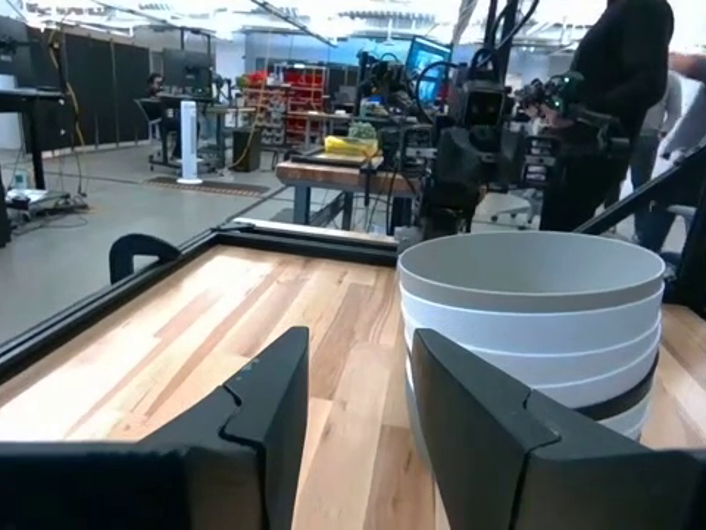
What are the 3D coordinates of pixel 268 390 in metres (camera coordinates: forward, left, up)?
(0.073, 0.013, -0.019)

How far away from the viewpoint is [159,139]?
5.374 meters

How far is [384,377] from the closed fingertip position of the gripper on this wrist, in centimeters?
35.7

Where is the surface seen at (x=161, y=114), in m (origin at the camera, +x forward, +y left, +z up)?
(4.992, 2.064, 1.618)

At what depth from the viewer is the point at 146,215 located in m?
3.978

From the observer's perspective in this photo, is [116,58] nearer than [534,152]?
No

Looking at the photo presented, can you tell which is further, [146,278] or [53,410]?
[146,278]

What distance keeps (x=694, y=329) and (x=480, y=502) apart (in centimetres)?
71.3

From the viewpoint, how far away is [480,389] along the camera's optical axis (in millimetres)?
77

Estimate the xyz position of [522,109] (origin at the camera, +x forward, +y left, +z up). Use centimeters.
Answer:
(59.1, -20.5, 18.9)

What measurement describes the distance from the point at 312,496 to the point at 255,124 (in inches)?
195.17

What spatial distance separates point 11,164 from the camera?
3.892 metres

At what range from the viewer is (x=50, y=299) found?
2.408 metres

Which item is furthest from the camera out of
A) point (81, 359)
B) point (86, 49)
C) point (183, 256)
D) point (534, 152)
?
point (86, 49)

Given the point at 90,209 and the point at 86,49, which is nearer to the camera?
the point at 90,209

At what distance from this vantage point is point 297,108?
4.826 metres

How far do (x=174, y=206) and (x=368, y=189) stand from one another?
312.5 cm

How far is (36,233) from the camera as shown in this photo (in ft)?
11.052

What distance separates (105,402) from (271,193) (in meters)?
4.455

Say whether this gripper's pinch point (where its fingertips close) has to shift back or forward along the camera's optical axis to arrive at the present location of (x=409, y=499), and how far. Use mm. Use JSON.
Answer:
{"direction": "forward", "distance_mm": 207}

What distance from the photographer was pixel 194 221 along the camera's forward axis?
3953 millimetres

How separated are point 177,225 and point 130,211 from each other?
628mm

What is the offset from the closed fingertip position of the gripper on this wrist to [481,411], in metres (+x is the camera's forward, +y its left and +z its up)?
(-0.038, -0.015, -0.002)

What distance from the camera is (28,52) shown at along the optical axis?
11.512 feet

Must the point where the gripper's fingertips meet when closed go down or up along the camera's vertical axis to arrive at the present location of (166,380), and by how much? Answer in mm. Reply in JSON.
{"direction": "down", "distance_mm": 83}

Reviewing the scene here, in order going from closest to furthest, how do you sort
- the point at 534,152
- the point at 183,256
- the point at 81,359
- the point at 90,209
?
1. the point at 81,359
2. the point at 534,152
3. the point at 183,256
4. the point at 90,209

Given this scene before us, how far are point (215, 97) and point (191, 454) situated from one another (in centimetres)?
534.3
